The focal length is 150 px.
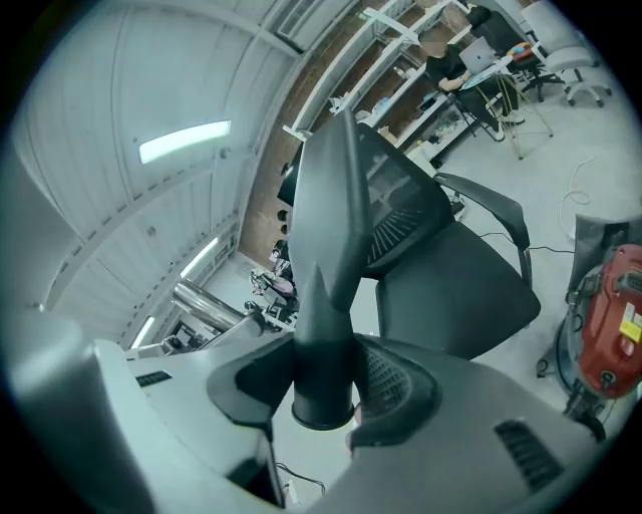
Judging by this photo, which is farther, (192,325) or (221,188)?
(192,325)

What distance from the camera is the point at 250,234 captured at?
4697 millimetres

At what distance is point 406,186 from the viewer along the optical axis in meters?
0.477

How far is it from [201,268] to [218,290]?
105.5cm

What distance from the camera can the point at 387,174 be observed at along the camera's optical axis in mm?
494

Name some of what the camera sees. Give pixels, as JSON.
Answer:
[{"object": "nozzle", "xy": [328, 240]}]

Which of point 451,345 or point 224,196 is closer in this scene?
point 451,345

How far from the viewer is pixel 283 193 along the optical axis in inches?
110.34

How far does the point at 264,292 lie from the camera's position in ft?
7.931

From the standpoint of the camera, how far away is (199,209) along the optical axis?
2.590 m

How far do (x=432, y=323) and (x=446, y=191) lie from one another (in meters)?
1.551

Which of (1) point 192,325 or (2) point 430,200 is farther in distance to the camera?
(1) point 192,325

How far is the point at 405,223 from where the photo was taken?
1.804 ft

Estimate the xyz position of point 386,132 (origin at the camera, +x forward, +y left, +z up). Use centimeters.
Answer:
(154.0, -79.3, 168.7)

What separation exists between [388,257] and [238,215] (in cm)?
484.9

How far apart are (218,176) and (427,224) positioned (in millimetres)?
3613

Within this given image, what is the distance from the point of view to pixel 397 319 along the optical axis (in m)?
0.530

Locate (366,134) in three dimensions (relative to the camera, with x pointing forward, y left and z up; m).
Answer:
(0.462, -0.155, 0.481)
